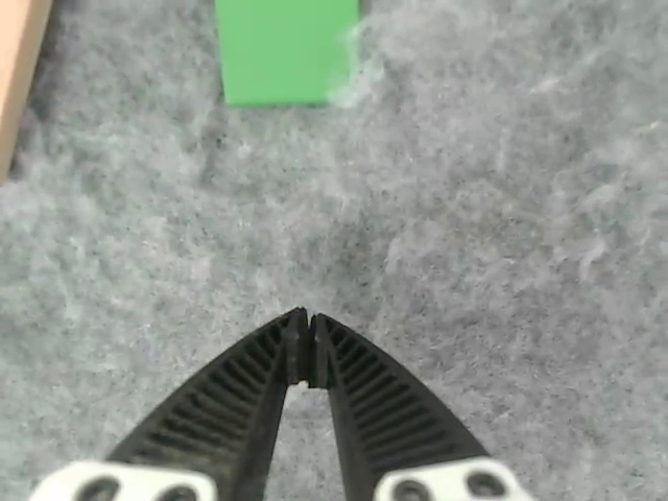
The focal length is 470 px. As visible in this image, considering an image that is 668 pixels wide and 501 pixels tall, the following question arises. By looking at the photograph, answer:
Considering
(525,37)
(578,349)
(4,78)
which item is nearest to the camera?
(4,78)

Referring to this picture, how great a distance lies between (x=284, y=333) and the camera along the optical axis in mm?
115

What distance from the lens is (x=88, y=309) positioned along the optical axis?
135 millimetres

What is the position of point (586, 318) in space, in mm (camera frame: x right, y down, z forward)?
(78, 22, 153)

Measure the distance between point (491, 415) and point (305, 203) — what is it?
3.70 inches

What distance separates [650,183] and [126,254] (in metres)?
0.157

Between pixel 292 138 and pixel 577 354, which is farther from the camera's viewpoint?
pixel 577 354

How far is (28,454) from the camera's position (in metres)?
0.143

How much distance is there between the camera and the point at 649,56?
0.449 ft

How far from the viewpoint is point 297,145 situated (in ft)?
0.432

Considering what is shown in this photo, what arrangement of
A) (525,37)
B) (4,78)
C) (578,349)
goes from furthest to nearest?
1. (578,349)
2. (525,37)
3. (4,78)

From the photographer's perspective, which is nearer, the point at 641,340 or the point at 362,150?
the point at 362,150

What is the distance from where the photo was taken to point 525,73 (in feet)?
0.440

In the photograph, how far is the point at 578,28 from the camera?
13.3 centimetres

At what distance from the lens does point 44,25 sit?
0.115 metres

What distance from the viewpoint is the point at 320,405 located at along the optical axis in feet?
0.488

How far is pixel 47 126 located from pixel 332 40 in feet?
0.255

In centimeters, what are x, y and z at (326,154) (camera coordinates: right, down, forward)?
(-0.5, -2.7, 13.4)

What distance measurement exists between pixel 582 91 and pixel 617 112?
0.013 meters

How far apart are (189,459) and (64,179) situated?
0.088 m

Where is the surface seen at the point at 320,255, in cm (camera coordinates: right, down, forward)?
(-0.7, 0.1, 13.9)

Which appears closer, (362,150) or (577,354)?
(362,150)

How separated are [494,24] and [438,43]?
0.016 m
